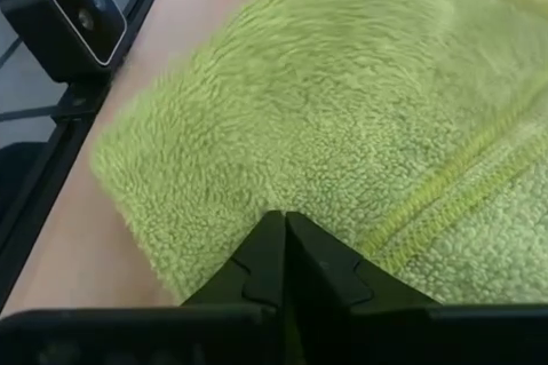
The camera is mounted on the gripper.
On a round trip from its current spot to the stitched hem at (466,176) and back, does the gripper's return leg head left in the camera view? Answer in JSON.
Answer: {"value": "yes"}
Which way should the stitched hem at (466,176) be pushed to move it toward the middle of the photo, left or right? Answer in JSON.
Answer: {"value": "left"}
